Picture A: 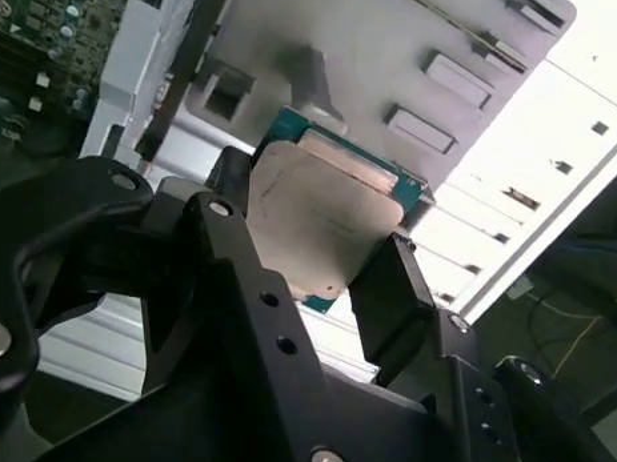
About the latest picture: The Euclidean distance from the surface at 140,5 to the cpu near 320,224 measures 13.9 centimeters.
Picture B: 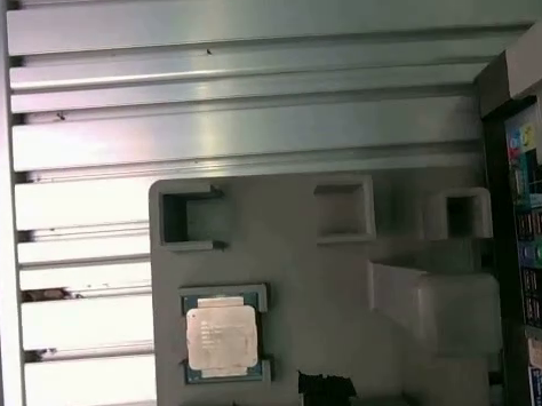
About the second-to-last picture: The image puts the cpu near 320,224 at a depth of 14.9 centimeters.
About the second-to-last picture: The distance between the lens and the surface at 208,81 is 36.5 centimeters.
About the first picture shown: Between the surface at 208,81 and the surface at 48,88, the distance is 12.0 centimeters.
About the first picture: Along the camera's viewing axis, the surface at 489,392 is 9.9 centimeters out.
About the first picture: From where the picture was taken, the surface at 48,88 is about 37.3 centimeters away.
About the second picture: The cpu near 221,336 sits 27.9 centimeters from the camera.
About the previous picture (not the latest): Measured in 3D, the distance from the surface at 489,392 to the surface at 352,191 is 6.4 centimeters.
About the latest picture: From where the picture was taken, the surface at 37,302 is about 30.6 centimeters away.
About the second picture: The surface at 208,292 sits 28.4 centimeters from the camera.
